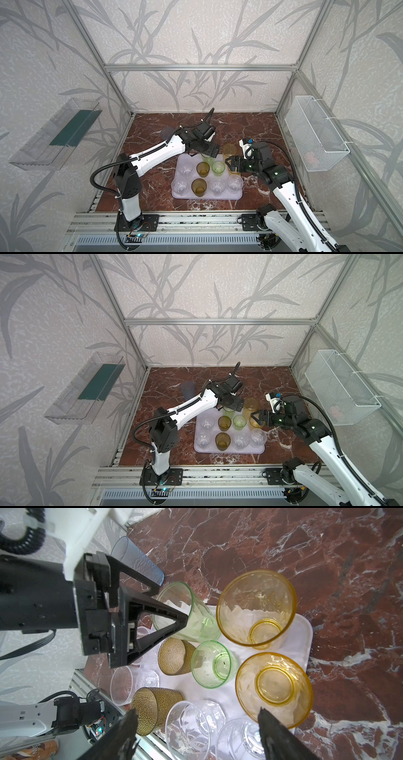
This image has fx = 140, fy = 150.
What is the forward (approach-axis) distance from the jaw tips to the short yellow tumbler at pixel (274, 689) (cm)? 11.7
What is the forward (approach-axis) distance from the jaw tips to the short green tumbler at pixel (214, 663) (cm)? 18.8
Which way to the short green tumbler at pixel (214, 663) from the tool tip, left or right? right
Checking alignment with the short yellow tumbler at pixel (274, 689): does the arm go left or right? right
